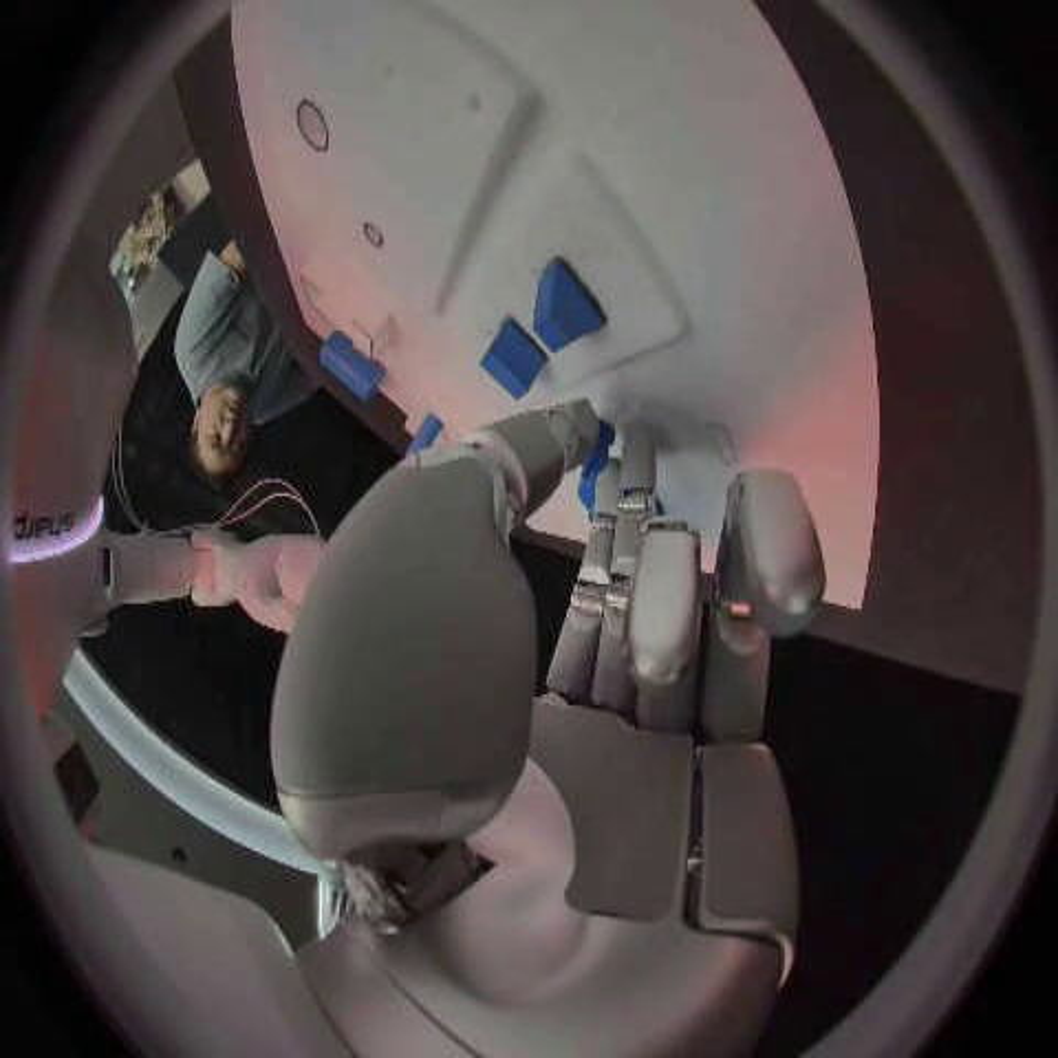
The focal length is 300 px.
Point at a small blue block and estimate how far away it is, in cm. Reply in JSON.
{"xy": [567, 309], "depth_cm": 7.8}
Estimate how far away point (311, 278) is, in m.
0.142
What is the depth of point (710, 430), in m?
0.107
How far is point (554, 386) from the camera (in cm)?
13.4
